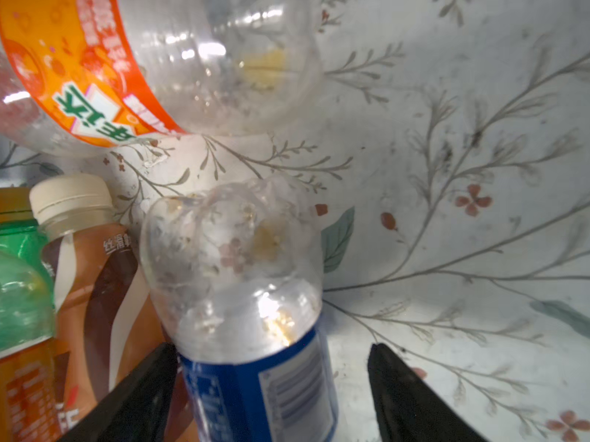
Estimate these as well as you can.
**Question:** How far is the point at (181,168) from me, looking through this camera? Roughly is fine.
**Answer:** About 0.12 metres.

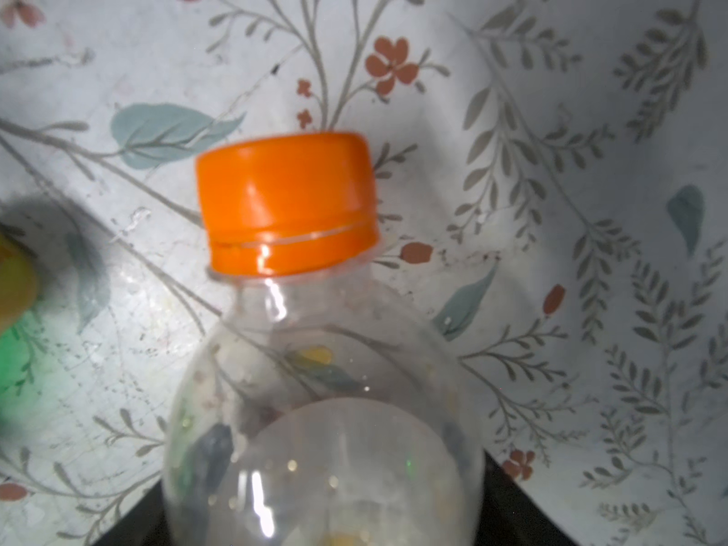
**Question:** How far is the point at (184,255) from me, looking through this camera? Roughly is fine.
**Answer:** About 0.08 metres.

